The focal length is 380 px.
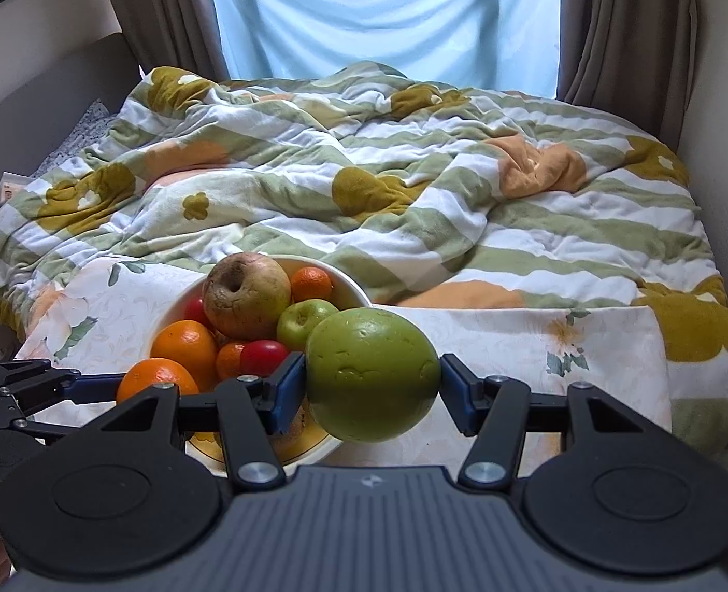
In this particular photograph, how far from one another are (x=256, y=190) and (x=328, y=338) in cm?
67.6

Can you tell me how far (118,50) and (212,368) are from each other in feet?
5.501

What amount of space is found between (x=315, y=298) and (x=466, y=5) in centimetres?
126.6

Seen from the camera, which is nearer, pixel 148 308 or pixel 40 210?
pixel 148 308

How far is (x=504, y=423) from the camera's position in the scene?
7.5cm

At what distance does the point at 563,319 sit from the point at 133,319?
0.413m

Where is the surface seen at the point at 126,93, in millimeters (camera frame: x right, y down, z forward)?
(-1019, -837, 1249)

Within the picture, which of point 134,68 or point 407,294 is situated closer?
point 407,294

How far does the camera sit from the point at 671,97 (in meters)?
0.774

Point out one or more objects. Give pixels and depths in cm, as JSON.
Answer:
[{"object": "bowl", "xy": [350, 285], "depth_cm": 30.3}, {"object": "floral-cloth bench", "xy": [510, 344], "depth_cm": 29.5}, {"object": "large dimpled green fruit", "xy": [371, 374], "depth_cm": 11.9}]

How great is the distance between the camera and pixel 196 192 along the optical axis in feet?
2.445

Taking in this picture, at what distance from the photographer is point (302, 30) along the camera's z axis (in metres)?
1.220

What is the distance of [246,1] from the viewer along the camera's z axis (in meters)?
1.156

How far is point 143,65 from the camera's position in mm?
1251

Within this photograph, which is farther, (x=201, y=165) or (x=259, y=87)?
(x=259, y=87)

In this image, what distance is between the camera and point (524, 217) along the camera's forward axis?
0.665 m

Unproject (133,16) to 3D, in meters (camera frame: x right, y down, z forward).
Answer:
(-0.969, -1.132, 1.069)

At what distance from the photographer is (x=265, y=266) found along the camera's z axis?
0.286 meters
